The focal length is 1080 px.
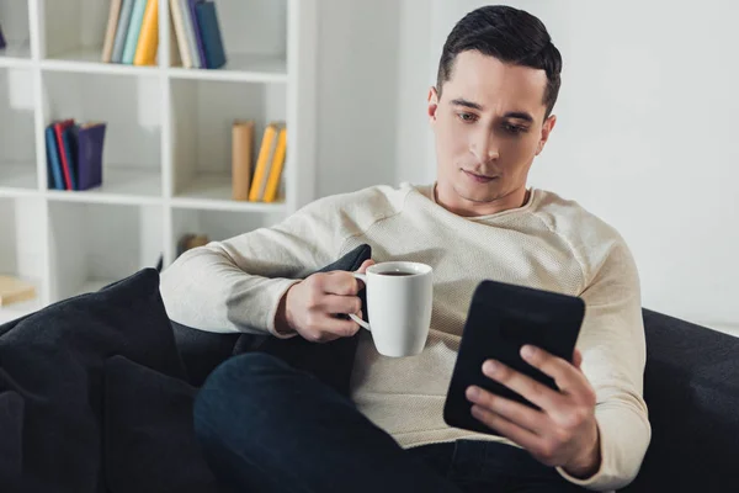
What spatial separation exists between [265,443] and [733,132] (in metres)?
2.13

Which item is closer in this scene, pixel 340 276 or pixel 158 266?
pixel 340 276

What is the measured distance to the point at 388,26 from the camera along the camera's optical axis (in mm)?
3215

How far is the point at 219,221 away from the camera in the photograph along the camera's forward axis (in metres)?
3.46

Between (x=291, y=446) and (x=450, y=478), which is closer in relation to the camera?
(x=291, y=446)

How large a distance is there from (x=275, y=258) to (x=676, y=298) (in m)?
1.67

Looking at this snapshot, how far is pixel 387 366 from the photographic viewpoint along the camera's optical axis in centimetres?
168

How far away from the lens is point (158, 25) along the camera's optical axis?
9.91ft

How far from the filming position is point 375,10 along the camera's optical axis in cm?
321

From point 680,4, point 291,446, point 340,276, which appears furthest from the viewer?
point 680,4

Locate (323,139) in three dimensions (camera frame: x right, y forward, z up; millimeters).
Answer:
(-142, 3316, 327)

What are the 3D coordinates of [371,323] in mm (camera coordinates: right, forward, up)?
(2, 1450, -103)

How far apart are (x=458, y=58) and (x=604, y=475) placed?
70 centimetres

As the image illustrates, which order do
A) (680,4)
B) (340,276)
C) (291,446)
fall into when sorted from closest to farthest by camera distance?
(291,446) < (340,276) < (680,4)

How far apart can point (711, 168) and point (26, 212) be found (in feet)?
6.88

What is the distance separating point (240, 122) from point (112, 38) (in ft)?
1.57

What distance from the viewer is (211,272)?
68.8 inches

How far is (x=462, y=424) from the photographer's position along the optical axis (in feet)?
4.39

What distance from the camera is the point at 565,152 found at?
122 inches

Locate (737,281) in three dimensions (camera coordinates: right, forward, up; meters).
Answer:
(1.04, 3.04, -0.10)

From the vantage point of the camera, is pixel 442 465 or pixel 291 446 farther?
pixel 442 465

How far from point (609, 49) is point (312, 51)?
0.84 m

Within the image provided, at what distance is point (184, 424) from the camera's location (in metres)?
1.49
